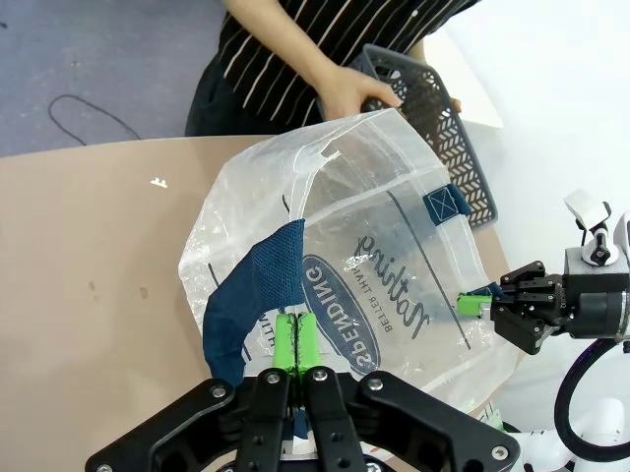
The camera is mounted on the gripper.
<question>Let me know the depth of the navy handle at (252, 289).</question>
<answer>roughly 15.8 cm</answer>
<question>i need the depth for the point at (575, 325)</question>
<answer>roughly 25.1 cm</answer>
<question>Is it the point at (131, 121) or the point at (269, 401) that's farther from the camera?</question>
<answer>the point at (131, 121)</answer>
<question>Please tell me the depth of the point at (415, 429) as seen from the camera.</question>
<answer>roughly 8.9 cm</answer>
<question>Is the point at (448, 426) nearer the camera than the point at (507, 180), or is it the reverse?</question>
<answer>the point at (448, 426)</answer>
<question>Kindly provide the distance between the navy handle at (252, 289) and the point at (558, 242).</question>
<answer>roughly 132.9 cm</answer>
